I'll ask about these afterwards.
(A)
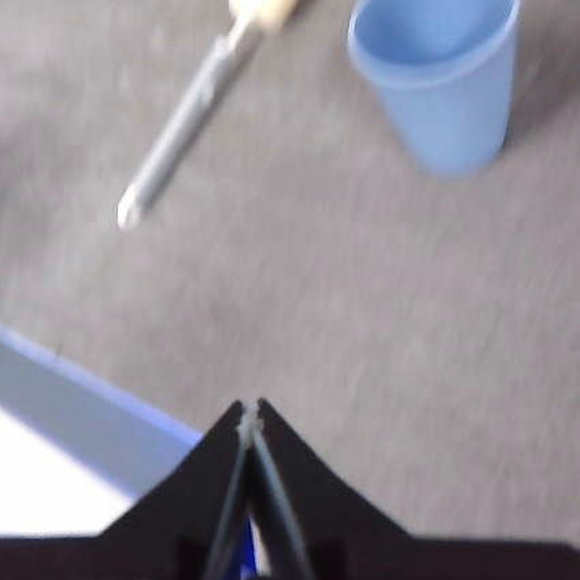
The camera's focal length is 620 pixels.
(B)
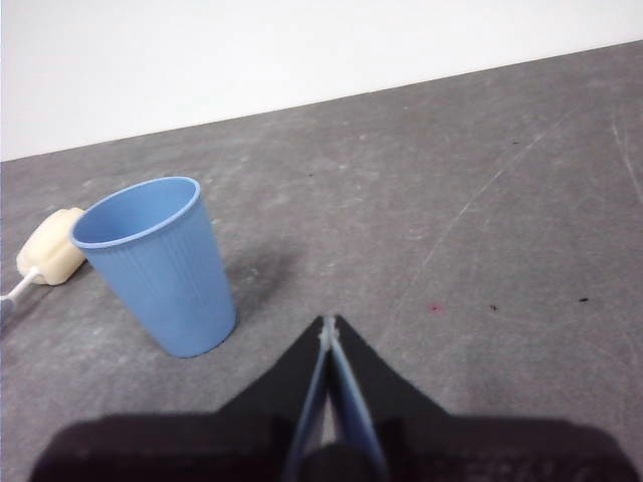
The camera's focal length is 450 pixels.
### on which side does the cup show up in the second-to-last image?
Right

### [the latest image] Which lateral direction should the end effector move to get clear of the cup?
Right

